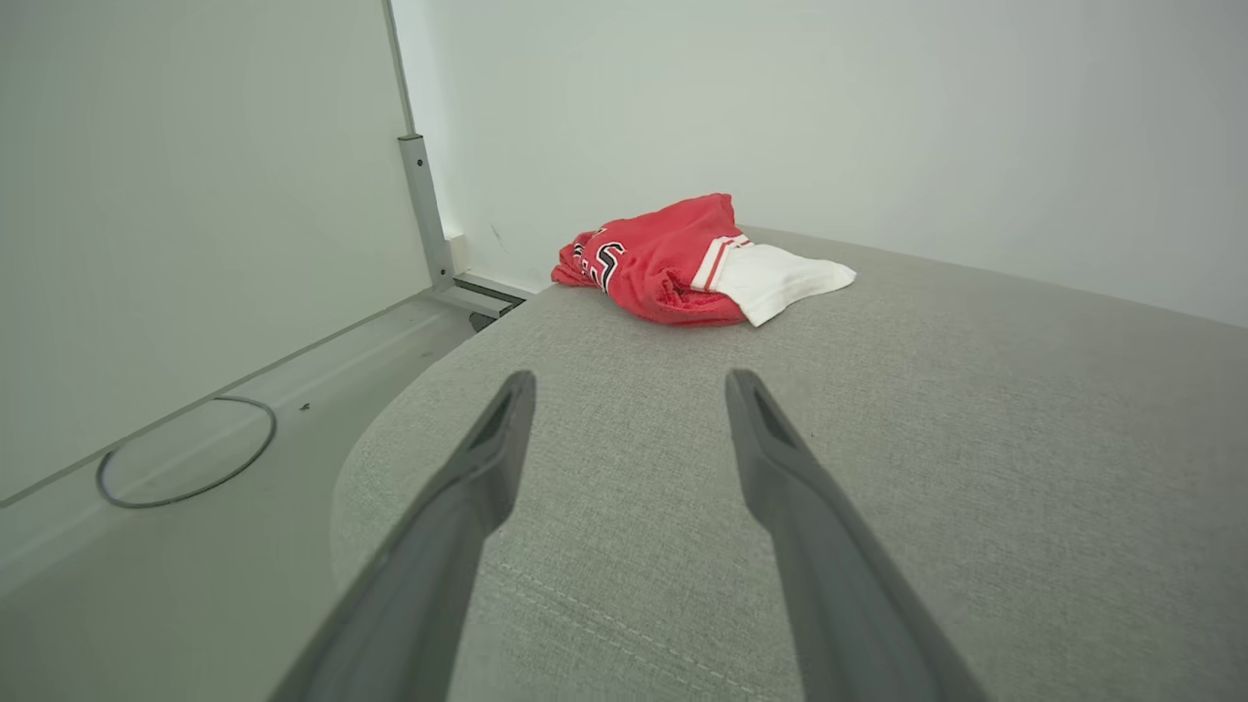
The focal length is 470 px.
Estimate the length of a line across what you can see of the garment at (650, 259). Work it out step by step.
Physical size ≈ 22.2 cm
Opposite edges: (560, 259), (811, 259)
Size in the image = 811 - 560 = 251 px
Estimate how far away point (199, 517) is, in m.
0.63
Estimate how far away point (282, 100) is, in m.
0.65
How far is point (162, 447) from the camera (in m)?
0.70
